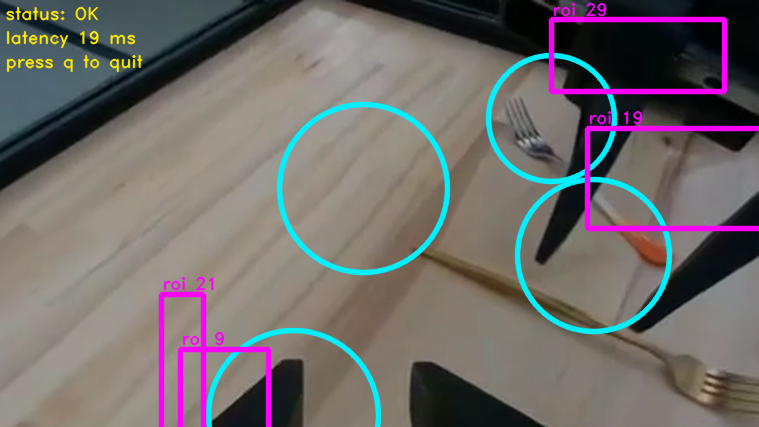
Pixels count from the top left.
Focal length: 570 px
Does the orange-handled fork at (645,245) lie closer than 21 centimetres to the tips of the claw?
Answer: No.
